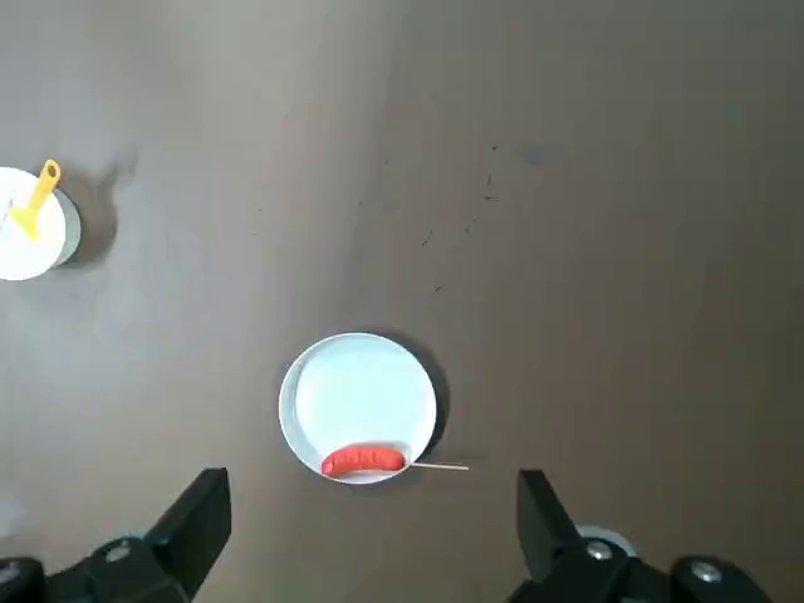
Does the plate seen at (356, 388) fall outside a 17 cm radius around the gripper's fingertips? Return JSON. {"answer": true}
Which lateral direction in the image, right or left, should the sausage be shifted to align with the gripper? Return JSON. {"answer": "right"}
